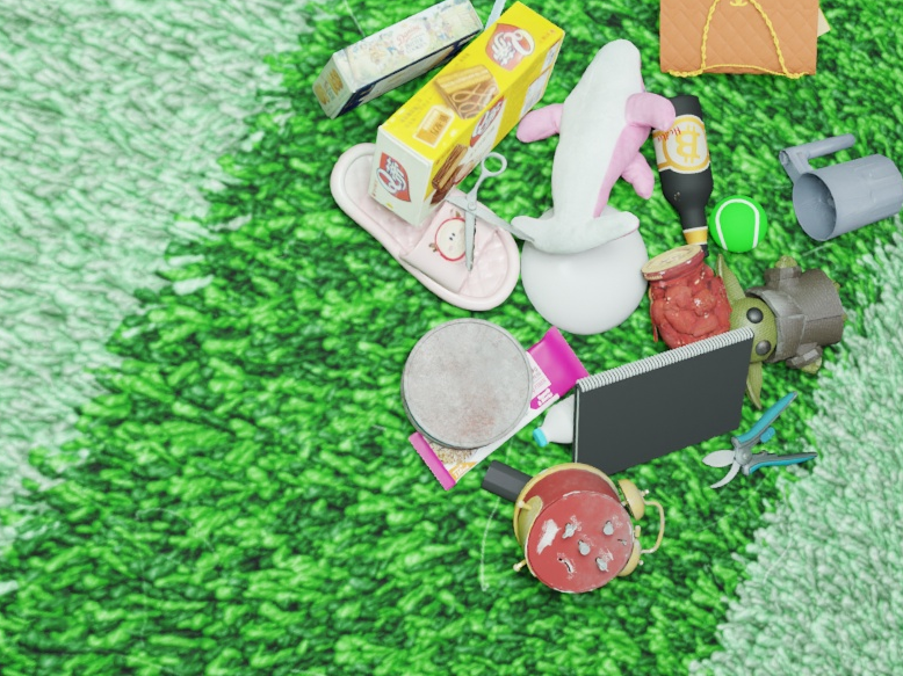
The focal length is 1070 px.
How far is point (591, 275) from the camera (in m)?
1.134
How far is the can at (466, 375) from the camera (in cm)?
108.4
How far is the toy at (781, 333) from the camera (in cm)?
121.5
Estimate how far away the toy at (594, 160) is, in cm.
113.6
